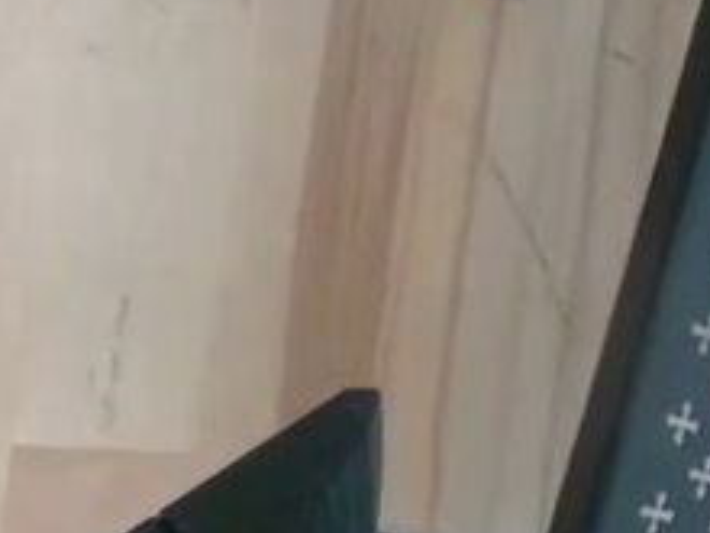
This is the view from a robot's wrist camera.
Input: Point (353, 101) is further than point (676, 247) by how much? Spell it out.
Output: Twelve centimetres
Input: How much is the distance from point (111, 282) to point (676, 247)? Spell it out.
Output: Sixteen centimetres
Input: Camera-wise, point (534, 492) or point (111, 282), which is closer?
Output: Point (111, 282)
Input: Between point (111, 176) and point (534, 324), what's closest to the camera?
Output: Point (111, 176)
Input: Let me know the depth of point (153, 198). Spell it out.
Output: Twenty-eight centimetres
